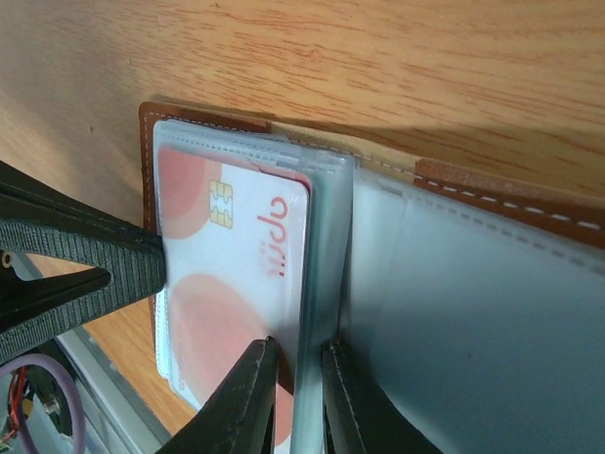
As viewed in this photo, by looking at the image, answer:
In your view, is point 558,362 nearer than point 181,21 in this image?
Yes

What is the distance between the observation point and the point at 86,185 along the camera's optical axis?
0.582 feet

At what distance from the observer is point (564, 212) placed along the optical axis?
60 millimetres

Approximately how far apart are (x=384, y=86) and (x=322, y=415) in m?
0.080

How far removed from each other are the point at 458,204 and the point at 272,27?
0.190 feet

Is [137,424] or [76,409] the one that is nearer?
[137,424]

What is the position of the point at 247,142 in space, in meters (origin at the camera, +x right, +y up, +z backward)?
(-0.013, 0.020, -0.089)

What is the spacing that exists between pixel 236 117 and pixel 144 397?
0.158 m

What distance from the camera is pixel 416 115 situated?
0.071 meters

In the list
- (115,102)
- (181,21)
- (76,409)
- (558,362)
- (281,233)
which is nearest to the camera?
(558,362)

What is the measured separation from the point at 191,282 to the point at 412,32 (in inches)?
3.35

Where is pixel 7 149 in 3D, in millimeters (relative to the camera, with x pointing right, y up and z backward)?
(-197, 52, -249)

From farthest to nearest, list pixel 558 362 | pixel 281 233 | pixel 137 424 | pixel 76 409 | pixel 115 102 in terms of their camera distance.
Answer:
pixel 76 409, pixel 137 424, pixel 115 102, pixel 281 233, pixel 558 362

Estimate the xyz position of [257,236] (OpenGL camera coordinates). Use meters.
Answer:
(-0.010, -0.002, -0.089)

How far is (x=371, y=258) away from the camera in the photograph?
3.24 inches

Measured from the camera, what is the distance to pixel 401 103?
0.239 feet

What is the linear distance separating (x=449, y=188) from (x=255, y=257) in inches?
1.80

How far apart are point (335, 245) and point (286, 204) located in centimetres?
1.4

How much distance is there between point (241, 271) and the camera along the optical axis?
0.096 m

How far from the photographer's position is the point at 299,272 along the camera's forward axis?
8.4cm

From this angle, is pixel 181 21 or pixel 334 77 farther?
pixel 181 21

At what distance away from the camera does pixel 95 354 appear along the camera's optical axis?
10.02 inches

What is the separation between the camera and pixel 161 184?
0.109 m
